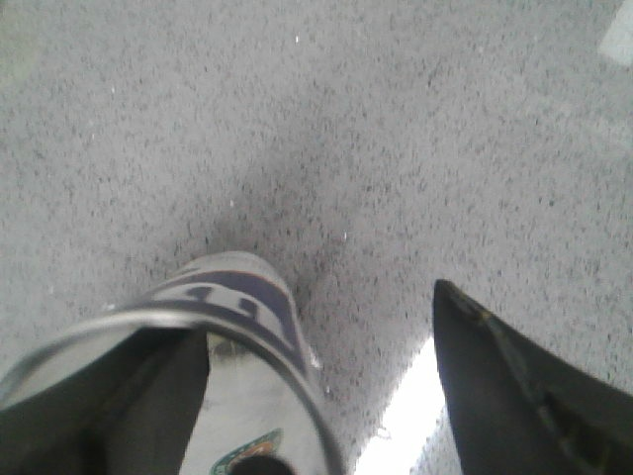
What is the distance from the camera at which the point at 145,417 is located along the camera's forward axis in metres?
0.09

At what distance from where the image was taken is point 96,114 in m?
0.35

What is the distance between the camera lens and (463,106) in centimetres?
33.6

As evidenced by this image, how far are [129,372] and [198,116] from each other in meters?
0.28

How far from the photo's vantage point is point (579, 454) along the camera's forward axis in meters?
0.07

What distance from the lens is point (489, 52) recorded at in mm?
346

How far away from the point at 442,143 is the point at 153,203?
0.20 m

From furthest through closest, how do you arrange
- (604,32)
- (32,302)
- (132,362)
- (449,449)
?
1. (604,32)
2. (32,302)
3. (449,449)
4. (132,362)

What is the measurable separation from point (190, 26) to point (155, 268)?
0.591 ft

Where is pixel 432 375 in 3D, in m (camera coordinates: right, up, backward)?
(0.069, -0.096, -0.294)

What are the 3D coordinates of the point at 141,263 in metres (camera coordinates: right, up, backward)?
(-0.114, -0.031, -0.317)

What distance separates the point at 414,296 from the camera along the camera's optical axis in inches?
12.02

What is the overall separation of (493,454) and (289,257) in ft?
0.76

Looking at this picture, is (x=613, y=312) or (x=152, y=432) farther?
(x=613, y=312)

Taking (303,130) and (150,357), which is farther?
(303,130)

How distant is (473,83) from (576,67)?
0.07 metres

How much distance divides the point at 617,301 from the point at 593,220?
52 millimetres

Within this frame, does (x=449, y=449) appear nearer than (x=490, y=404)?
No

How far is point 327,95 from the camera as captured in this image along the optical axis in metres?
0.34

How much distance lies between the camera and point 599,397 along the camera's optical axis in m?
0.07

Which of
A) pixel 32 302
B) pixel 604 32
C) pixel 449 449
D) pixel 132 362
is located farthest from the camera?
pixel 604 32

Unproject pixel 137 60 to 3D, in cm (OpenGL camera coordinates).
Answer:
(-13.0, 11.2, -35.5)

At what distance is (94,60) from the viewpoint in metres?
0.36
